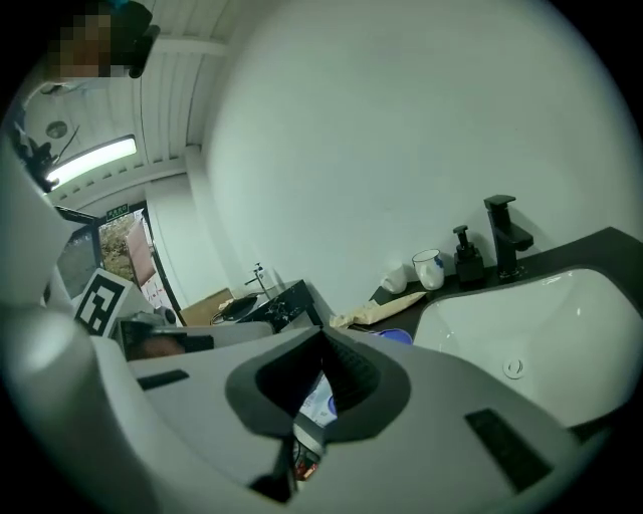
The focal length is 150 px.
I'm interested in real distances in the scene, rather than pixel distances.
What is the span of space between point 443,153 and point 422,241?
241mm

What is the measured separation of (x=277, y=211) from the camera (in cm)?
78.0

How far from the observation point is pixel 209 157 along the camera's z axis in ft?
4.256

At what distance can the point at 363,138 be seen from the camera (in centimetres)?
37.9

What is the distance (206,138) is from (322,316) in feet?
7.212

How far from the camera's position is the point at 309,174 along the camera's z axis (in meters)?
0.561

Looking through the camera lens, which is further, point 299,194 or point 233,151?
point 233,151

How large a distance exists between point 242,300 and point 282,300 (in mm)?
310

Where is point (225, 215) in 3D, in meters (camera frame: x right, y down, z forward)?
(-0.990, -0.406, 1.380)

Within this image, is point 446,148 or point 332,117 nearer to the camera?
point 446,148

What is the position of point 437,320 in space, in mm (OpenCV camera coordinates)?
(256, 147, 273)

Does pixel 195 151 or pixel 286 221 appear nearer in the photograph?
pixel 286 221

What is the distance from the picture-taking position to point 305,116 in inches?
18.24

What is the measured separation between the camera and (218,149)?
1.075 metres

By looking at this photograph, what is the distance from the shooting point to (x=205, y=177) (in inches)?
58.95

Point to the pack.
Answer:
(316,403)

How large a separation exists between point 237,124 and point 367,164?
3.316ft

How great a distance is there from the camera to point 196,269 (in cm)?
148.9
